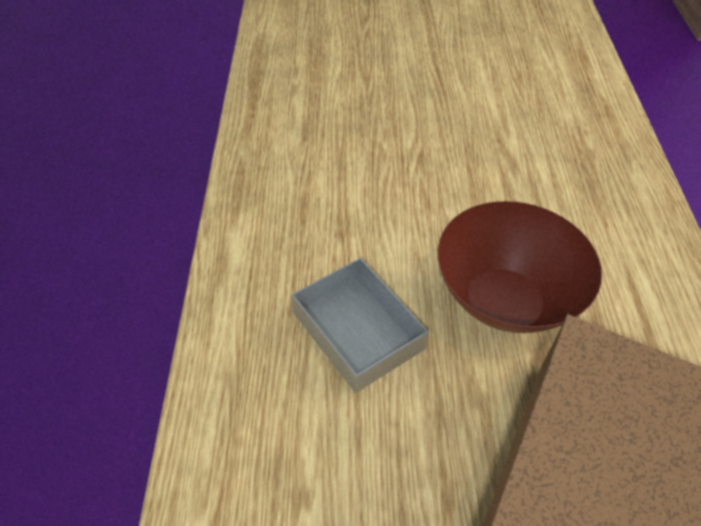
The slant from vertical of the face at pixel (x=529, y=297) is 90 degrees.
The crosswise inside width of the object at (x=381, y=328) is 8 cm.
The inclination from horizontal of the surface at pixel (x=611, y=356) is 0 degrees.
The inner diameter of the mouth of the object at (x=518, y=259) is 15 cm.
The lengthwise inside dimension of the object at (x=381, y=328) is 10 cm.
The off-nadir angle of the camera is 39 degrees.
